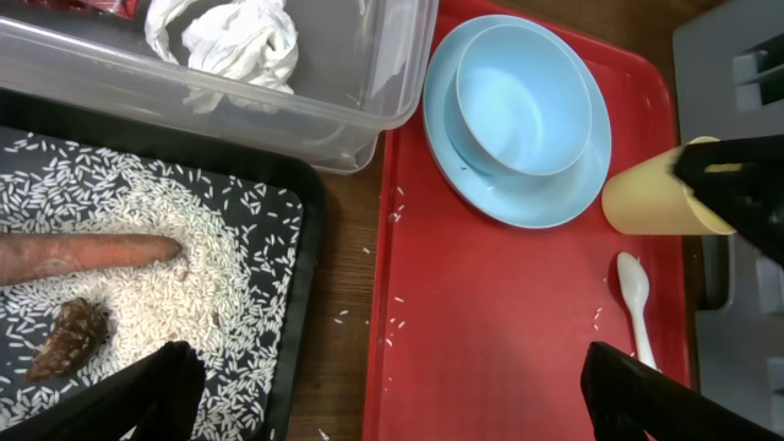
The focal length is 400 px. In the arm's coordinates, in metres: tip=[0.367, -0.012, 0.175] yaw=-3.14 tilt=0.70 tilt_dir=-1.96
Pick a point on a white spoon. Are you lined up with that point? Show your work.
White spoon: pixel (635, 287)
Spot straight below the gripper: (309, 321)
Gap right in the image ≈ 0.289 m
Gap up in the image ≈ 0.026 m
Image right, in the arm's axes = (cos(yaw), sin(yaw)) = (cos(-3.14), sin(-3.14)) = (-1.000, -0.002)
Image up, in the arm's axes = (-sin(yaw), cos(yaw)) = (0.002, -1.000)
Move = gap right × image right + gap up × image up = 0.289 × (-1.000, -0.002) + 0.026 × (0.002, -1.000) = (-0.289, -0.027) m
New position = tip + move = (0.367, -0.012) + (-0.289, -0.027) = (0.078, -0.039) m
Distance to move = √((-0.289)² + (-0.027)²) = 0.290 m
Lined up (within 0.02 m)? 0.290 ≥ 0.02, so no
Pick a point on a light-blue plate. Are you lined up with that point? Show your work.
Light-blue plate: pixel (529, 201)
Spot straight below the gripper: (309, 321)
Gap right in the image ≈ 0.182 m
Gap up in the image ≈ 0.096 m
Image right, in the arm's axes = (cos(yaw), sin(yaw)) = (cos(-3.14), sin(-3.14)) = (-1.000, -0.002)
Image up, in the arm's axes = (-sin(yaw), cos(yaw)) = (0.002, -1.000)
Move = gap right × image right + gap up × image up = 0.182 × (-1.000, -0.002) + 0.096 × (0.002, -1.000) = (-0.182, -0.096) m
New position = tip + move = (0.367, -0.012) + (-0.182, -0.096) = (0.185, -0.108) m
Distance to move = √((-0.182)² + (-0.096)²) = 0.206 m
Lined up (within 0.02 m)? 0.206 ≥ 0.02, so no
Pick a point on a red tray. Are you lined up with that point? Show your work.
Red tray: pixel (502, 287)
Spot straight below the gripper: (309, 321)
Gap right in the image ≈ 0.155 m
Gap up in the image ≈ 0.024 m
Image right, in the arm's axes = (cos(yaw), sin(yaw)) = (cos(-3.14), sin(-3.14)) = (-1.000, -0.002)
Image up, in the arm's axes = (-sin(yaw), cos(yaw)) = (0.002, -1.000)
Move = gap right × image right + gap up × image up = 0.155 × (-1.000, -0.002) + 0.024 × (0.002, -1.000) = (-0.155, -0.024) m
New position = tip + move = (0.367, -0.012) + (-0.155, -0.024) = (0.212, -0.036) m
Distance to move = √((-0.155)² + (-0.024)²) = 0.157 m
Lined up (within 0.02 m)? 0.157 ≥ 0.02, so no
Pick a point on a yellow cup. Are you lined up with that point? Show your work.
Yellow cup: pixel (652, 207)
Spot straight below the gripper: (309, 321)
Gap right in the image ≈ 0.261 m
Gap up in the image ≈ 0.087 m
Image right, in the arm's axes = (cos(yaw), sin(yaw)) = (cos(-3.14), sin(-3.14)) = (-1.000, -0.002)
Image up, in the arm's axes = (-sin(yaw), cos(yaw)) = (0.002, -1.000)
Move = gap right × image right + gap up × image up = 0.261 × (-1.000, -0.002) + 0.087 × (0.002, -1.000) = (-0.261, -0.088) m
New position = tip + move = (0.367, -0.012) + (-0.261, -0.088) = (0.106, -0.100) m
Distance to move = √((-0.261)² + (-0.088)²) = 0.275 m
Lined up (within 0.02 m)? 0.275 ≥ 0.02, so no
